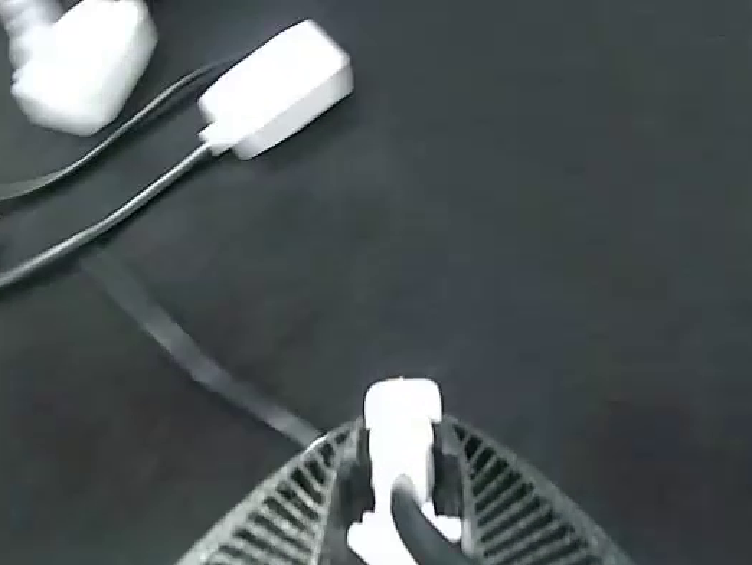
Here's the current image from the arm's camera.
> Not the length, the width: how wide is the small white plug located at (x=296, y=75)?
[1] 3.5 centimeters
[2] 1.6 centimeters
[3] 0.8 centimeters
1
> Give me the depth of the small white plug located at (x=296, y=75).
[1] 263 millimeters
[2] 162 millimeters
1
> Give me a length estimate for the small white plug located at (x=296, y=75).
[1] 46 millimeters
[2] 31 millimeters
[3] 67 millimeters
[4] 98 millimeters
3
